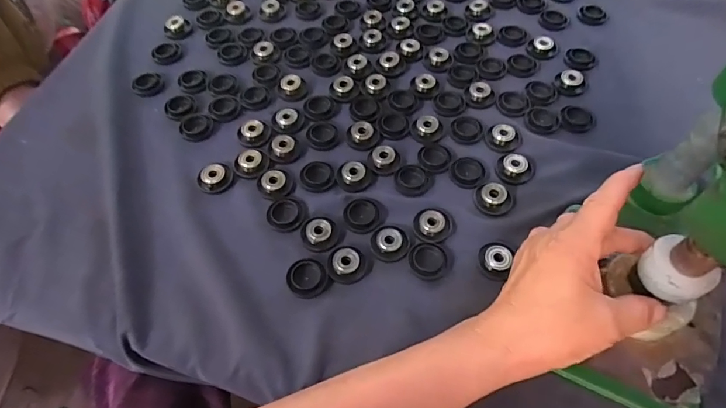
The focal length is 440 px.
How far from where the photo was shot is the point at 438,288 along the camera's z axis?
1.177ft

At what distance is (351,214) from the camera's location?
391 mm

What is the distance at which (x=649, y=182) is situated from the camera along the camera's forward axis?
354 millimetres

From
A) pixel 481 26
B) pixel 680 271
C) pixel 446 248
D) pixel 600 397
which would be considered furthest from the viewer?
pixel 481 26

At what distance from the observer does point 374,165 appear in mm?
425

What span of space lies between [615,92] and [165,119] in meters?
0.469

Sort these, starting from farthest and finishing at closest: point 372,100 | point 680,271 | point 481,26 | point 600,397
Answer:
point 481,26, point 372,100, point 600,397, point 680,271

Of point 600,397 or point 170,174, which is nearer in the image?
point 600,397

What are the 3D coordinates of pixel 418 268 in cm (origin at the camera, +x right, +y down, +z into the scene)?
(4.6, 5.3, 36.5)

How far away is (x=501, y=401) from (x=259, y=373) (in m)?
0.177

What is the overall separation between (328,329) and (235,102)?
0.262m

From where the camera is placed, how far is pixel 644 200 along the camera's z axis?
360mm

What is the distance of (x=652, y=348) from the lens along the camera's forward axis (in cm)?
29.9

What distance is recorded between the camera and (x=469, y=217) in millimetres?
391

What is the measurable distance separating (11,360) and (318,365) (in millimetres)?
364

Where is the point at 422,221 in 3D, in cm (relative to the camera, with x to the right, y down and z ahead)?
(5.1, 1.5, 38.1)

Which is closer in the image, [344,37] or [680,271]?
[680,271]

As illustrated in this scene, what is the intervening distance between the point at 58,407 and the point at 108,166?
32.7 centimetres

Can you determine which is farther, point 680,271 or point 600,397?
point 600,397

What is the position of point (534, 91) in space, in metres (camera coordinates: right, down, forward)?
(0.179, -0.117, 0.463)

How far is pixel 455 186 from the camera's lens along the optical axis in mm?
408

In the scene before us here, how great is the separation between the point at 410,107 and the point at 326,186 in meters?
0.128

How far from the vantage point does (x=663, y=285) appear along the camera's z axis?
0.875 feet
